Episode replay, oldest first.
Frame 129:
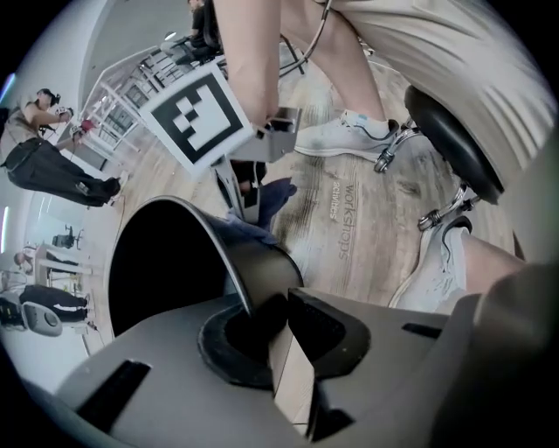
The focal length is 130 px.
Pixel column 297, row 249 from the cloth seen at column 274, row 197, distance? Roughly 15.4 cm
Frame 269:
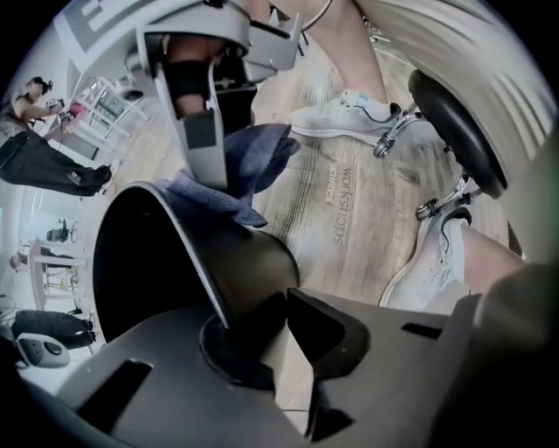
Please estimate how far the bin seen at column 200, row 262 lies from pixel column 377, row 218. Roughly 34.8 cm
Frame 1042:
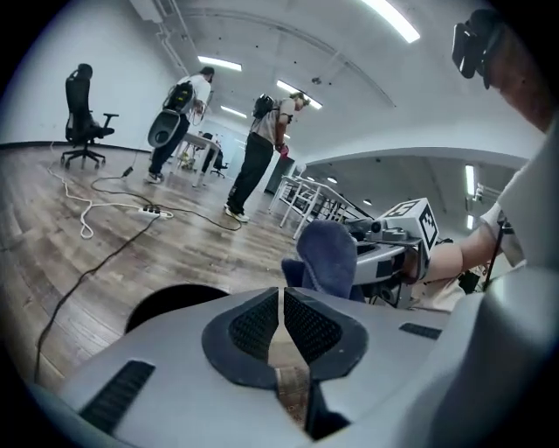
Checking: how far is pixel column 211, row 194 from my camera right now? Roughly 186.4 cm
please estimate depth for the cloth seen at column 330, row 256 Roughly 13.1 cm
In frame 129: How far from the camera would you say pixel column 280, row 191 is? Roughly 21.9 cm
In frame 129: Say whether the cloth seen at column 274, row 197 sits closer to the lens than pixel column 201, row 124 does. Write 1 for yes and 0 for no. 0
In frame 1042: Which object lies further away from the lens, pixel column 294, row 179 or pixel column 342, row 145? Pixel column 342, row 145
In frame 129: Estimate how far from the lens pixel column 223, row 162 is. Roughly 11.0 cm
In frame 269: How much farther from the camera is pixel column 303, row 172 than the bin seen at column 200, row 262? Roughly 26.9 cm
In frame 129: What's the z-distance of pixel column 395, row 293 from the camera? Roughly 23.0 cm
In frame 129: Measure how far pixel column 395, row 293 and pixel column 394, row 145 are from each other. Roughly 37.4 cm
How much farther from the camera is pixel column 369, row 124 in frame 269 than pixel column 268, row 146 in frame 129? 12.3 cm
